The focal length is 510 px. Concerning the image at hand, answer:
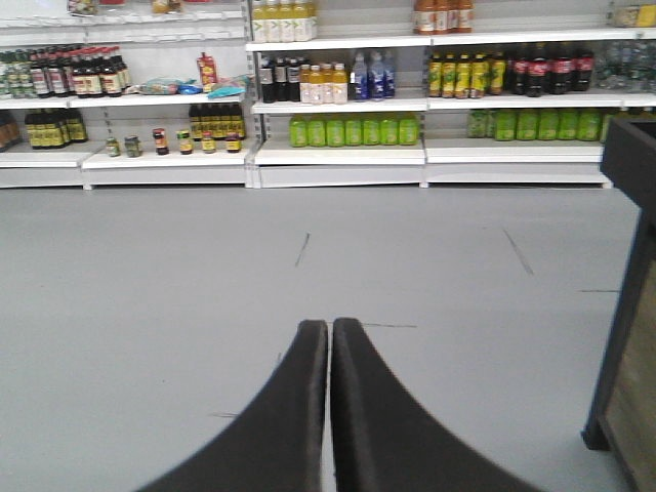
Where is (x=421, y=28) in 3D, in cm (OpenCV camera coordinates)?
(47.9, -99.4, 250.7)

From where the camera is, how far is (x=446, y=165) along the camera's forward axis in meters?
2.59

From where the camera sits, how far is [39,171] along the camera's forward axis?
2833 mm

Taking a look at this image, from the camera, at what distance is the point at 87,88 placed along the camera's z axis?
2.69 metres

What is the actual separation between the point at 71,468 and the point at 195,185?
181.1 centimetres

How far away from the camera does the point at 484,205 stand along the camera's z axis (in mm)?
2425

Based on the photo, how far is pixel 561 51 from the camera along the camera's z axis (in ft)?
8.42

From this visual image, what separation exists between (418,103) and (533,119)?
0.64m

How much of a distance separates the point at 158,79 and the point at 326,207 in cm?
126.5

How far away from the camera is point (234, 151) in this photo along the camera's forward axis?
9.186ft

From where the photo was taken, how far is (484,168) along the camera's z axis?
101.55 inches

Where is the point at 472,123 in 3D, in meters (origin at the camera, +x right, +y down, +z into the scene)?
(0.815, -0.589, 2.809)

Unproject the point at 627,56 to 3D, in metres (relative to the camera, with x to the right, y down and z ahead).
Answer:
(1.514, -0.865, 2.545)

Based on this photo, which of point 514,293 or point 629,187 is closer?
point 629,187

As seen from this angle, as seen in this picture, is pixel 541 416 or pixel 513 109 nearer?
pixel 541 416

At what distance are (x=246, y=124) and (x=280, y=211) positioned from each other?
814 millimetres

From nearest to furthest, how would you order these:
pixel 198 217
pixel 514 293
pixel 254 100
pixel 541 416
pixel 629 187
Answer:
1. pixel 629 187
2. pixel 541 416
3. pixel 514 293
4. pixel 198 217
5. pixel 254 100

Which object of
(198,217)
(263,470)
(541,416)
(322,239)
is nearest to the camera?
(263,470)

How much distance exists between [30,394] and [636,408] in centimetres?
148.6

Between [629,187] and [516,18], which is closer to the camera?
[629,187]

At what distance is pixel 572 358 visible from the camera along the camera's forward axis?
1.46 m

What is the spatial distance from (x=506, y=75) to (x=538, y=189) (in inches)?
23.77

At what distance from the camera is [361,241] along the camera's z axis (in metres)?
2.15
